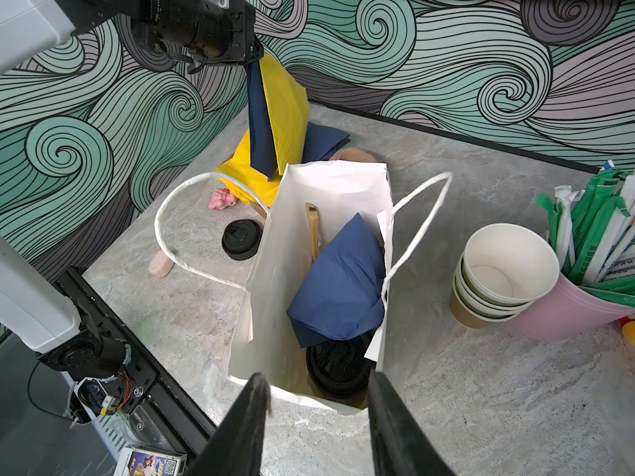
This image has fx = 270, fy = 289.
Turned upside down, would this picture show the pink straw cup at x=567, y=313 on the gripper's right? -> No
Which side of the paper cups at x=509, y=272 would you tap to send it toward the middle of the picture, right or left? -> Right
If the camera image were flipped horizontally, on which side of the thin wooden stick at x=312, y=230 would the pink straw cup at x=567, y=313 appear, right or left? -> Left
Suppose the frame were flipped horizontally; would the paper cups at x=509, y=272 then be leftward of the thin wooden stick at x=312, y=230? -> Yes
